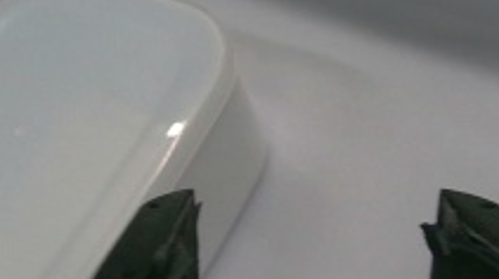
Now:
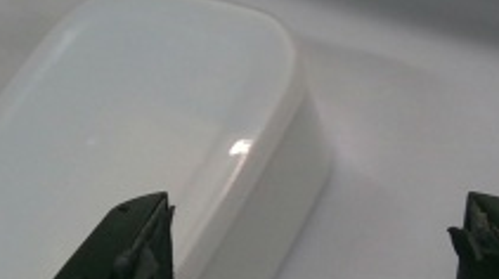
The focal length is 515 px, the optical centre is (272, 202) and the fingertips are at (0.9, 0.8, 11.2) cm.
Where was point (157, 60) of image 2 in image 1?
[89, 49]
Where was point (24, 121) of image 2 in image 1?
out of view
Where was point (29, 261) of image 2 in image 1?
out of view
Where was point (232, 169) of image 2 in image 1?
[159, 162]
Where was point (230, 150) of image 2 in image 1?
[158, 142]
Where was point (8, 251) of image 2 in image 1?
out of view
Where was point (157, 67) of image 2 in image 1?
[89, 57]
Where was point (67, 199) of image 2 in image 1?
out of view
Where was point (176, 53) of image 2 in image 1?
[108, 43]
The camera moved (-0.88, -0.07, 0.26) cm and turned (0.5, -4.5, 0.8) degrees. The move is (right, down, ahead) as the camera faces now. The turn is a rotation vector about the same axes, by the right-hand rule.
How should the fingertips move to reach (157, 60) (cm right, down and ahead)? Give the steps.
Match in image 1: (89, 49)
Lens distortion: small
With the camera's turn undone = (89, 49) rotated by (-0.5, 4.5, -0.8) degrees = (132, 60)
Disparity in x = 132 − 157 = -25 px
Pixels from centre = 132 − 272 = -140 px
Depth = (focal length × move right − pixels from centre × move ahead) ÷ disparity = (515 × (-0.88) − (-140) × 0.26) ÷ (-25) = (-453.2 − (-36.4)) ÷ (-25) = -416.8 ÷ (-25) = 16.7 cm
Right of the camera = (x − centre x) × depth ÷ focal length = (157 − 272) × 16.7 ÷ 515 = -3.7 cm
Down from the camera = (y − centre y) × depth ÷ focal length = (60 − 202) × 16.7 ÷ 515 = -4.6 cm
Offset = (right, down, depth) − fingertips = (-3.7, -4.6, 16.7) − (0.9, 0.8, 11.2) = (-4.6, -5.4, 5.5) cm
Between the fingers? no
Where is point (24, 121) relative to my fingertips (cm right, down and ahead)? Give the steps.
Match in image 1: out of view, so can't triangulate
Depth by eye ≈ 17.8 cm
Right of the camera = (x − centre x) × depth ÷ focal length = (24 − 272) × 17.8 ÷ 515 = -8.6 cm
Down from the camera = (y − centre y) × depth ÷ focal length = (121 − 202) × 17.8 ÷ 515 = -2.8 cm
Offset = (right, down, depth) − fingertips = (-8.6, -2.8, 17.8) − (0.9, 0.8, 11.2) = (-9.5, -3.6, 6.6) cm
Between the fingers? no
